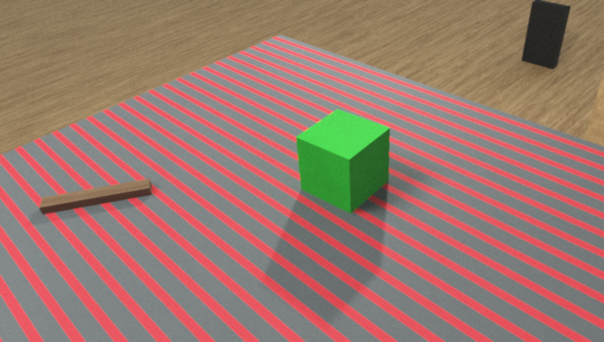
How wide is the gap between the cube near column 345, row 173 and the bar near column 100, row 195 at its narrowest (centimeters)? 10.9
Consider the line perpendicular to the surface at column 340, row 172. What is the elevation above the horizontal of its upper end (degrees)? 0
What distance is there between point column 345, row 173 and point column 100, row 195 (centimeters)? 17.7
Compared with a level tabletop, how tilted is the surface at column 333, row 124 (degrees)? 0
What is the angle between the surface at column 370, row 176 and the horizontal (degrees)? 90
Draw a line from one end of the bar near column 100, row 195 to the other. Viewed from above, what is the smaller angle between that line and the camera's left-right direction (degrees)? 11
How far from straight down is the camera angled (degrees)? 54
